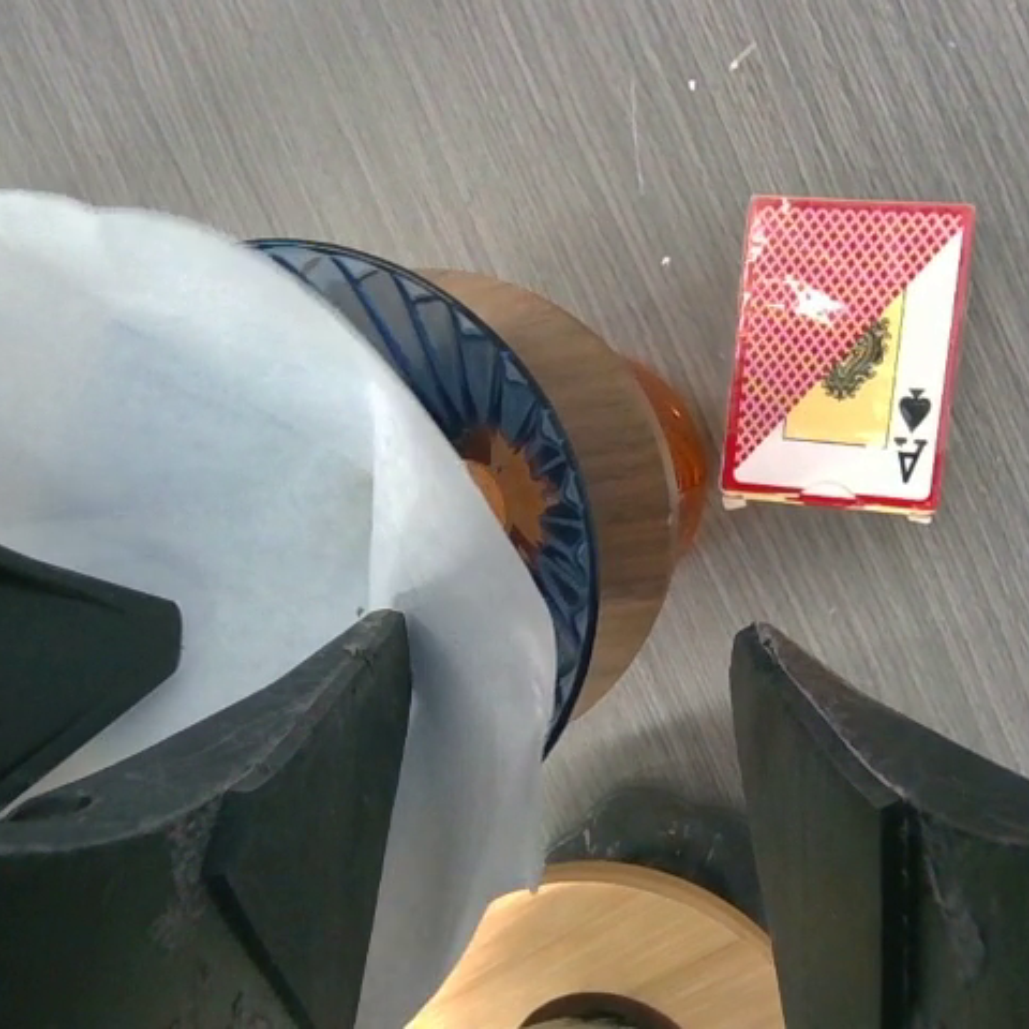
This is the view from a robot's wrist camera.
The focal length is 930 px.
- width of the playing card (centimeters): 6.4
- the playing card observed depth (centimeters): 27.6
